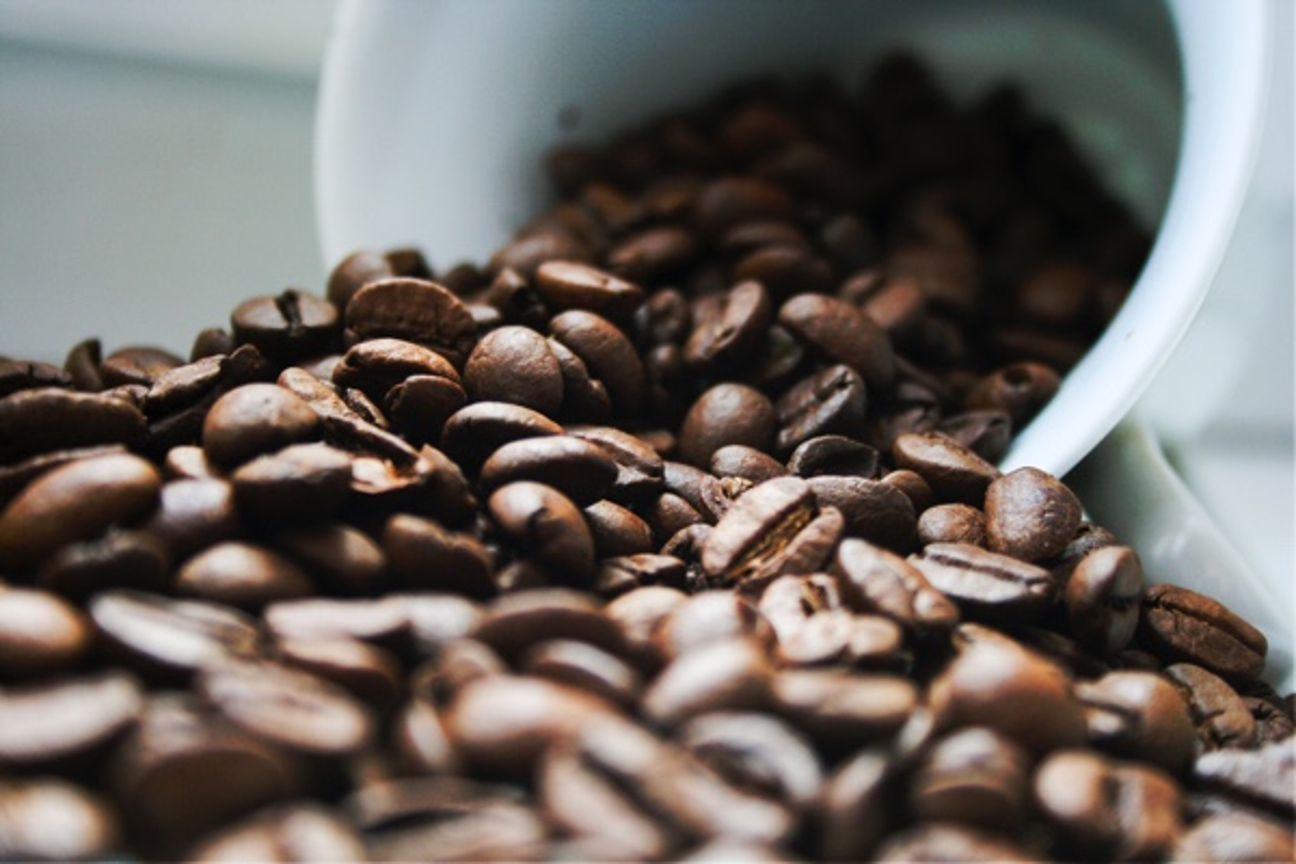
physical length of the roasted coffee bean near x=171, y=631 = 0.4 in
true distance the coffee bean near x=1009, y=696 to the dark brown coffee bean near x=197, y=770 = 2.0 in
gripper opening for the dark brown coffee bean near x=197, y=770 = 0.3 in
